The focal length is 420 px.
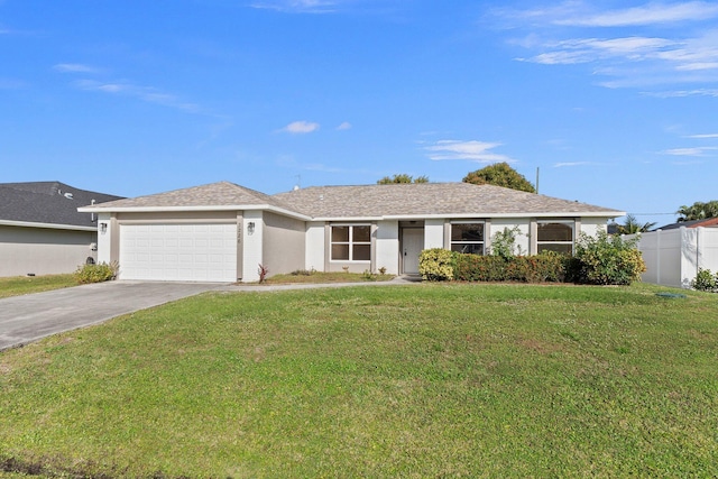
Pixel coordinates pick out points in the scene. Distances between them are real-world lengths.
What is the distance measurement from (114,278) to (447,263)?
1254cm

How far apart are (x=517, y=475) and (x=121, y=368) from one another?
5.37 metres

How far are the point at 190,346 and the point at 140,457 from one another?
276 cm

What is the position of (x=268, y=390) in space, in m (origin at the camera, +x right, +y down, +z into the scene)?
(-1.14, 1.91, 5.35)

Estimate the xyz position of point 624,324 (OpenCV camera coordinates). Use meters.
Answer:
(4.86, 1.56, 7.77)

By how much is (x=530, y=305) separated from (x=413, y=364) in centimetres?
457

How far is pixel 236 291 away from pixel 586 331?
30.2ft

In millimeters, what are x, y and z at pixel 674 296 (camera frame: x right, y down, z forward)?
(7694, 1394, 10344)

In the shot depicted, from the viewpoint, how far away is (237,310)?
9180 millimetres

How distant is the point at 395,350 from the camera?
6.55 metres

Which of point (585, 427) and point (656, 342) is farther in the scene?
point (656, 342)

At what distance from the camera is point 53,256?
68.4ft

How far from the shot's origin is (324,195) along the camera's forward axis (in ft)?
74.3

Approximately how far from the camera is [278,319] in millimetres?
8391

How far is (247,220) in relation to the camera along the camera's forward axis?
15.5 metres

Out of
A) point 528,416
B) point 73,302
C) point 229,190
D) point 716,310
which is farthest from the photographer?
point 229,190

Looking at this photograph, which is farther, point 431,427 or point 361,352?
point 361,352

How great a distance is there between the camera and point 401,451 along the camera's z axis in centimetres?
421

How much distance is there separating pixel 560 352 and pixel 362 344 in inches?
118

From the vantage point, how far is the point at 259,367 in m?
6.03

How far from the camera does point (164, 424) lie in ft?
15.6

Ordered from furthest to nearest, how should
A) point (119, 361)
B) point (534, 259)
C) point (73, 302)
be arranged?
point (534, 259)
point (73, 302)
point (119, 361)

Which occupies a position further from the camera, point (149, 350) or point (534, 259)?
point (534, 259)
